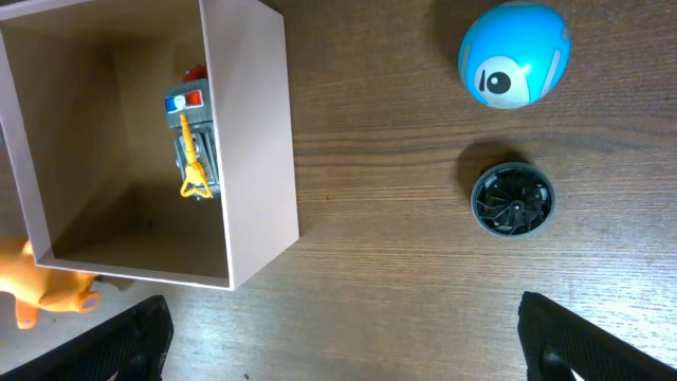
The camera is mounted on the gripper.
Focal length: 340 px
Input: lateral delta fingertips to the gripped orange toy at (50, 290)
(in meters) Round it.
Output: 0.29 m to the left to line up with the gripped orange toy at (50, 290).
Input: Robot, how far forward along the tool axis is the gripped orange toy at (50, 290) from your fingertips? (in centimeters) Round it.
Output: Still 20 cm.
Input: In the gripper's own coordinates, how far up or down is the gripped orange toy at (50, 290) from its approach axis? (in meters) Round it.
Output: For the arm to point straight at the gripped orange toy at (50, 290), its up/down shift in the gripper frame is 0.16 m down.
